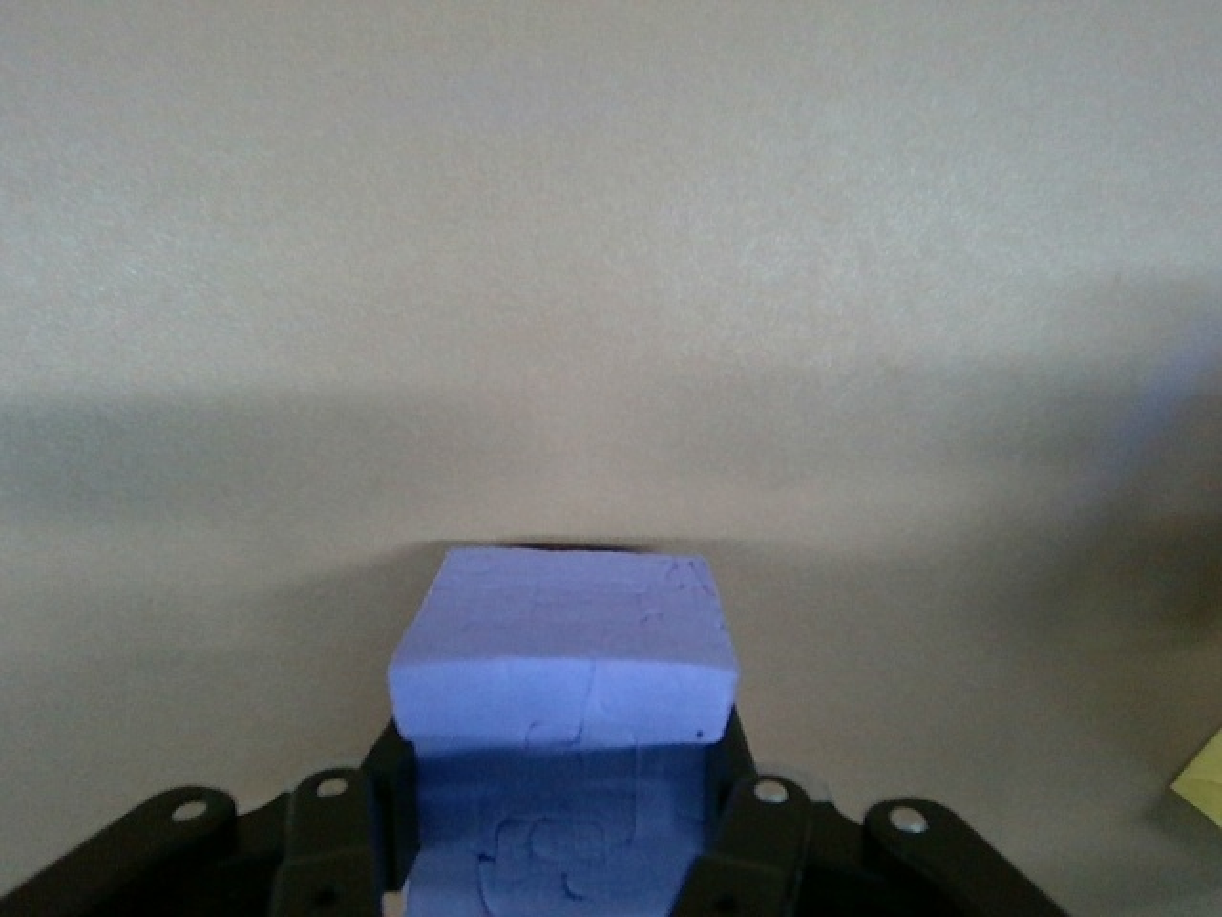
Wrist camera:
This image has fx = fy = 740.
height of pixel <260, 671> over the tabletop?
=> 0.0 centimeters
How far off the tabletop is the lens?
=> 19.7 centimeters
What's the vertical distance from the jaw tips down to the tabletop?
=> 4.5 centimeters
